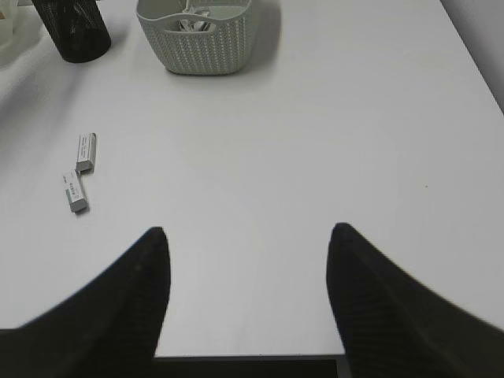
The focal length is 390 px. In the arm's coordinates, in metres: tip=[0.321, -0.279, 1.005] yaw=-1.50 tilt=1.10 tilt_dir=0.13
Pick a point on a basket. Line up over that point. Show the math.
Basket: pixel (206, 37)
Going straight down, the gripper lands: below the picture
Gap right in the picture ≈ -0.063 m
Gap up in the picture ≈ 0.369 m
Picture right, in the arm's axes = (cos(yaw), sin(yaw)) = (cos(-1.50), sin(-1.50)) = (0.071, -0.997)
Picture up, in the arm's axes = (-sin(yaw), cos(yaw)) = (0.997, 0.071)
Move = gap right × picture right + gap up × picture up = -0.063 × (0.071, -0.997) + 0.369 × (0.997, 0.071) = (0.363, 0.089) m
Target = tip + move = (0.321, -0.279) + (0.363, 0.089) = (0.684, -0.190) m
Length of the move = √(0.363² + 0.089²) = 0.374 m
Lined up already (within 0.02 m)? 0.374 ≥ 0.02, so no
